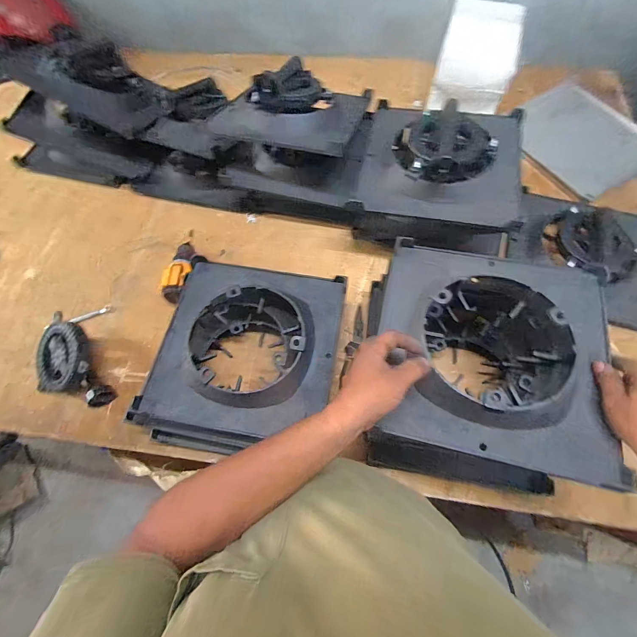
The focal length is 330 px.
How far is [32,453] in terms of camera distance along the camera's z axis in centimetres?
124.3

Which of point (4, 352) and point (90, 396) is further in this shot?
point (4, 352)

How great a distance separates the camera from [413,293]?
1.792ft

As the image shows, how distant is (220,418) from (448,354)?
0.44 metres

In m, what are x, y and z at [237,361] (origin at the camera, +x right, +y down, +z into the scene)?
(-0.161, 0.086, 0.655)

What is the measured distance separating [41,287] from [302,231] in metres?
0.59

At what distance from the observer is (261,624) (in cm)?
20.5

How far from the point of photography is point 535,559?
1.14 metres

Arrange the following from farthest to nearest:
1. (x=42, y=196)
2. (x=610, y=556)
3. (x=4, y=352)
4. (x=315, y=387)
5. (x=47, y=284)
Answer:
(x=610, y=556) > (x=42, y=196) > (x=47, y=284) > (x=4, y=352) > (x=315, y=387)

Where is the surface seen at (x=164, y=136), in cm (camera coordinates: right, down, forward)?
(-38.3, -45.4, 83.0)

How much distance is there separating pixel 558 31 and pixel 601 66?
15.8 cm

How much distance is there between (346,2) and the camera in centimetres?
98.2

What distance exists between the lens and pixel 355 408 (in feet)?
1.12

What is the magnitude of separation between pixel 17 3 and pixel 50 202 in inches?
22.86

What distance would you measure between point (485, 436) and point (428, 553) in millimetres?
188

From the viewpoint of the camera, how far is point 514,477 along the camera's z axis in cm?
55.0

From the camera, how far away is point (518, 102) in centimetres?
98.1

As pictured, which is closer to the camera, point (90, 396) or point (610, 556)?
point (90, 396)

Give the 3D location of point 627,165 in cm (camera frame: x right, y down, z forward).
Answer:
(77.8, -38.6, 83.2)

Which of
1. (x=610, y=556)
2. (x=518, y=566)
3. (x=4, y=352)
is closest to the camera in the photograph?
(x=4, y=352)

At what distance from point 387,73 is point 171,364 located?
106.8 cm

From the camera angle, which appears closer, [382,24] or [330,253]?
[330,253]

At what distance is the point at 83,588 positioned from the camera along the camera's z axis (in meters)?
0.26
